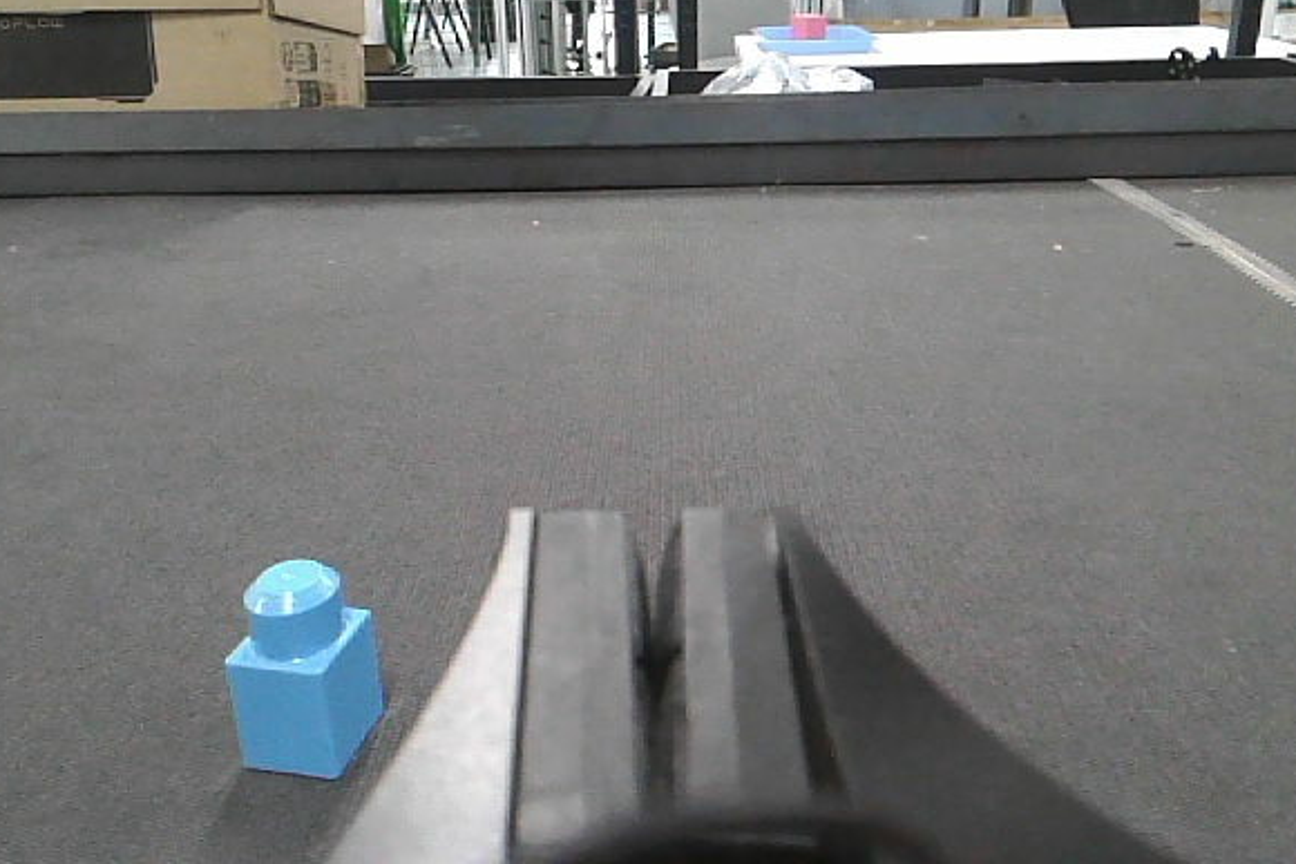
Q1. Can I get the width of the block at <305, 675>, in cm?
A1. 4.6

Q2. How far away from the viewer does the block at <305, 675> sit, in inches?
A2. 12.5

